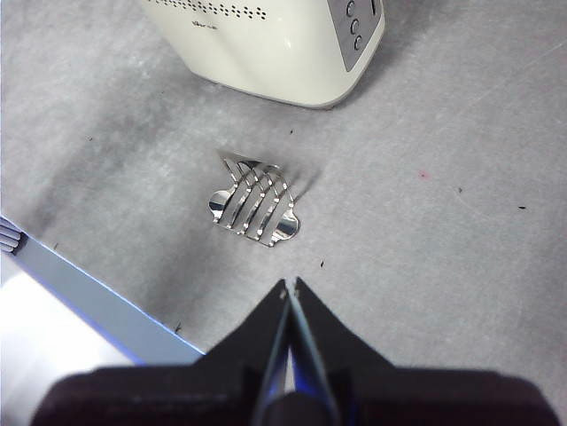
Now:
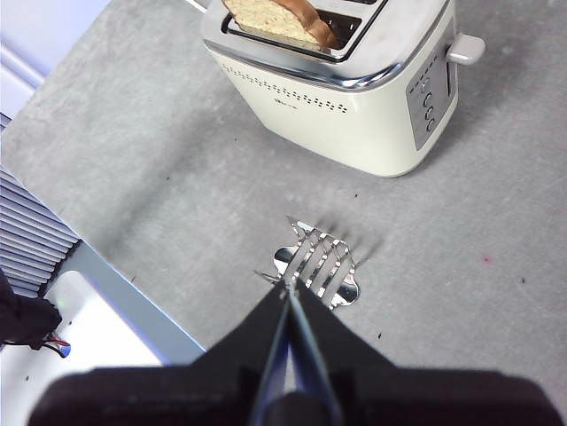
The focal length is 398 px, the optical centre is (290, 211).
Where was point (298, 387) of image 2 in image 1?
on the gripper
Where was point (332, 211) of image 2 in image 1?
[268, 150]
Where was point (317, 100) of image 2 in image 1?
[234, 8]
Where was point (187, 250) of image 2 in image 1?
[114, 209]
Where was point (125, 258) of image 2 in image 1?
[46, 226]
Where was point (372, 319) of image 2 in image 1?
[314, 249]
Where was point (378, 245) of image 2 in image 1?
[316, 176]
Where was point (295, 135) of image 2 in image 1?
[223, 72]
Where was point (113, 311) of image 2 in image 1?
[35, 284]
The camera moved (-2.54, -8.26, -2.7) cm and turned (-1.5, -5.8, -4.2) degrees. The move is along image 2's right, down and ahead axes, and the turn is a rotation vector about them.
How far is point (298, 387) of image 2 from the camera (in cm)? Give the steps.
Match in image 1: it moves with the camera, so can't triangulate
Estimated depth ≈ 11.0 cm
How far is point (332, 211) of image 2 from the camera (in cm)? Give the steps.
Match in image 1: (268, 150)
Lens distortion: small
Without the rotation = (268, 150) rotated by (1.5, 5.8, 4.2) degrees = (313, 139)
Shift in y = 139 - 211 = -72 px
Pixels from centre = 139 - 211 = -72 px
Depth = (focal length × move down - pixels from centre × move ahead) / shift = (398 × (-8.26) - (-72) × (-2.7)) / (-72) = (-3287.48 - 194.4) / (-72) = -3481.88 / (-72) = 48.4 cm
